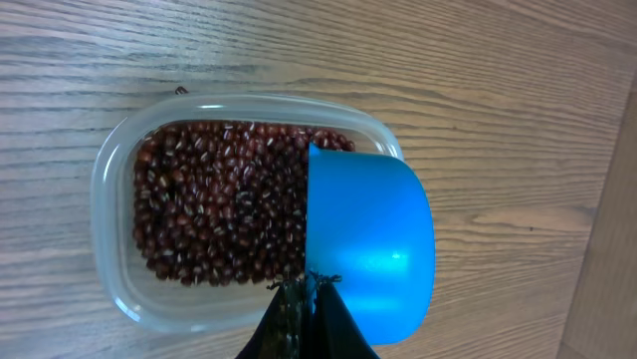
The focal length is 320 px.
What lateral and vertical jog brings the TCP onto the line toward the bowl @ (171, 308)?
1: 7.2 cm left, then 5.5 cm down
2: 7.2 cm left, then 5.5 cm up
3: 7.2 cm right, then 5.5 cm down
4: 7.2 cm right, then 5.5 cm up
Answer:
1: 7.2 cm left, then 5.5 cm down
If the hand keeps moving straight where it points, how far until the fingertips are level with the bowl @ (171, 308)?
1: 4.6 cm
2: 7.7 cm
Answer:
1: 4.6 cm
